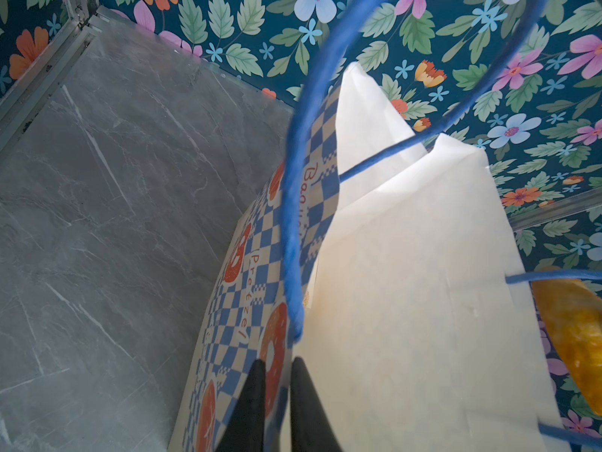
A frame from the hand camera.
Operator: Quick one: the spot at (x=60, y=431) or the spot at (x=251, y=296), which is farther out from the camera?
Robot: spot at (x=60, y=431)
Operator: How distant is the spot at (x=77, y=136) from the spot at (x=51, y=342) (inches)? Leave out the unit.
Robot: 9.6
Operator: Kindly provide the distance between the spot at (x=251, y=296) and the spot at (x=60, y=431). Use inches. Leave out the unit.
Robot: 10.7
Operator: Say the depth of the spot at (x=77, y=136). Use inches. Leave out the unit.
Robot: 12.5
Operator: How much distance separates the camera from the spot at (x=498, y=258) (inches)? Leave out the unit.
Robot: 7.2
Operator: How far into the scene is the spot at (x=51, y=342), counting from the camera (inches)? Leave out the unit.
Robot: 9.5
